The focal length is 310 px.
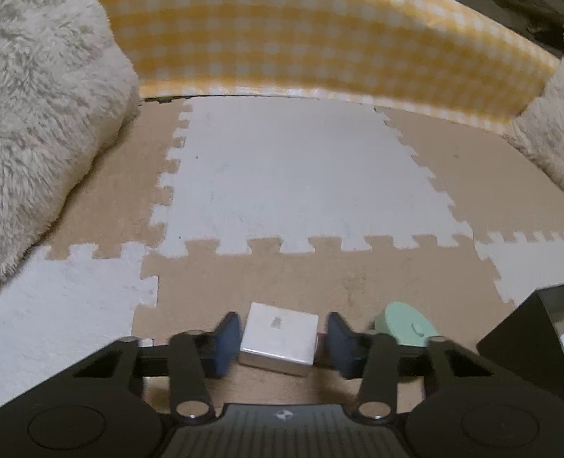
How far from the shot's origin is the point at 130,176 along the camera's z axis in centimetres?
27.1

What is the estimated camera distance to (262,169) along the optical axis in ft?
0.973

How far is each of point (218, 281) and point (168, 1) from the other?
1.163ft

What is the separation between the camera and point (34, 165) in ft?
0.570

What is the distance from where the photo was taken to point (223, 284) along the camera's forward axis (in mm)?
201

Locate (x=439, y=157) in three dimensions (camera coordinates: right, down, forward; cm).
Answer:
(21.1, -10.0, 37.1)

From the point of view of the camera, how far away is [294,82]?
43.4 cm

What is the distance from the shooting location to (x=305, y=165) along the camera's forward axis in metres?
0.309

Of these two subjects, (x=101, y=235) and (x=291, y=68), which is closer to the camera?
(x=101, y=235)

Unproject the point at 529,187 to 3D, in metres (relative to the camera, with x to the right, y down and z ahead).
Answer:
(0.393, -0.073, 0.371)

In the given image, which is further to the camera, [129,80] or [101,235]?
[129,80]

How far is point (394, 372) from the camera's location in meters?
0.074

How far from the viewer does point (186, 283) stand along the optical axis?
0.197 metres

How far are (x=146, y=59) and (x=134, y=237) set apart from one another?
30.1cm

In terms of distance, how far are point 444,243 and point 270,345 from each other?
190 millimetres

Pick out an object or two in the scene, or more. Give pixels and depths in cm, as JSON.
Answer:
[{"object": "small white box", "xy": [280, 338], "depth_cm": 15.6}, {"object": "black tray", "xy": [532, 330], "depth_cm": 13.0}, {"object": "mint-green disc", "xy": [406, 328], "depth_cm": 16.2}]

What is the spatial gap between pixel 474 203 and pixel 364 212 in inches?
6.09
